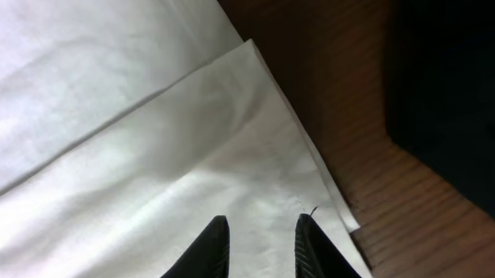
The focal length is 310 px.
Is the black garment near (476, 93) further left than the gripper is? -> no
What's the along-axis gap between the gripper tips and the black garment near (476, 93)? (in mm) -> 39 millimetres ahead.
